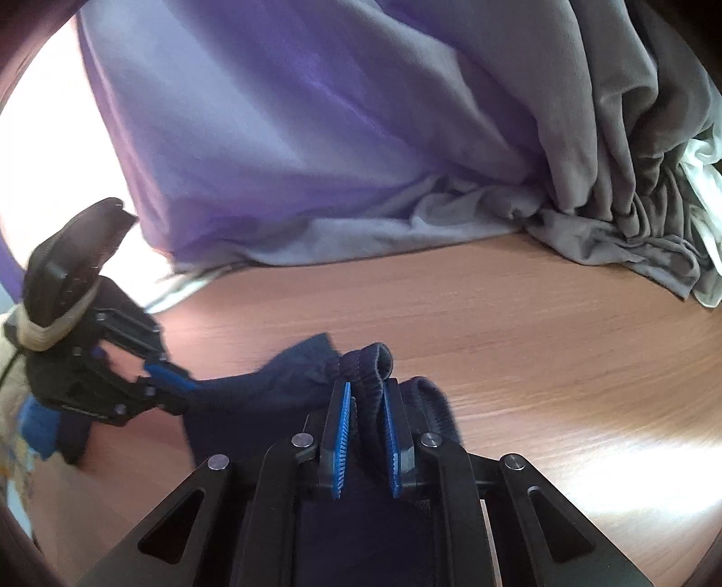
Answer this for the image: the spot at (147, 363) closer to the camera than the spot at (326, 212)? Answer yes or no.
Answer: yes
Estimate how far from the lens the spot at (306, 440) is. Tell me briefly.
Answer: The range from the camera to the spot at (306, 440) is 8.4 cm.
Tell me the distance between the spot at (326, 212) and the spot at (226, 189). Tell me briefly.
Answer: The estimated distance from the spot at (226, 189) to the spot at (326, 212) is 11.6 cm.
